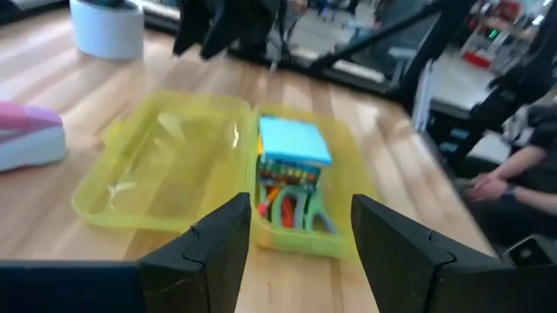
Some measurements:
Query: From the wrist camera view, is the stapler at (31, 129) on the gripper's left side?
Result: yep
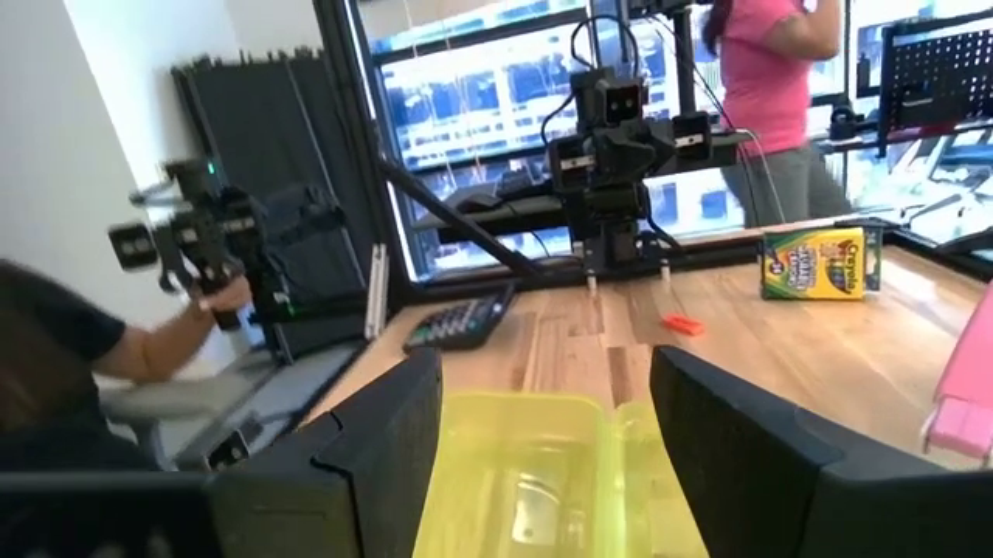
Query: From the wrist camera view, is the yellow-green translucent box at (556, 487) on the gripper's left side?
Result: nope
